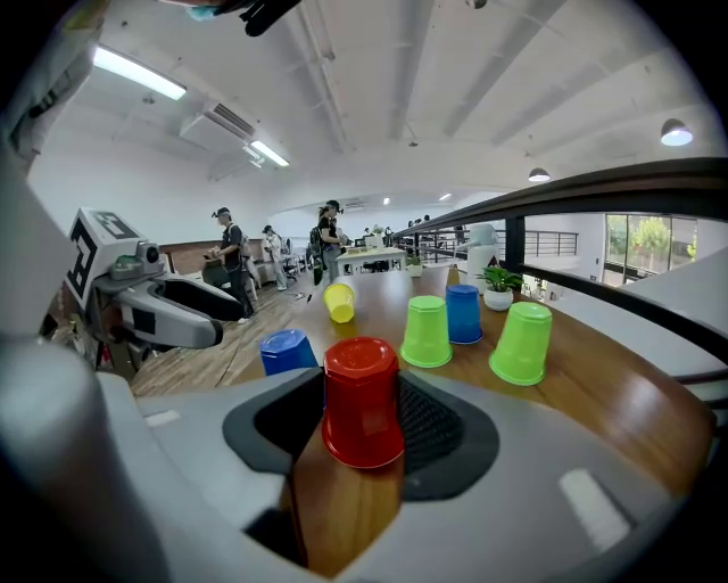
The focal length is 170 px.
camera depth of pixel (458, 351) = 0.22 meters.
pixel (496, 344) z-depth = 0.21 meters.
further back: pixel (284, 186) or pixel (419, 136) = Pixel (284, 186).
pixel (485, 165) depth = 3.38 meters.
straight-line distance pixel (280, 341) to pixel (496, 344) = 0.29 meters.
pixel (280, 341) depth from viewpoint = 0.15 meters.
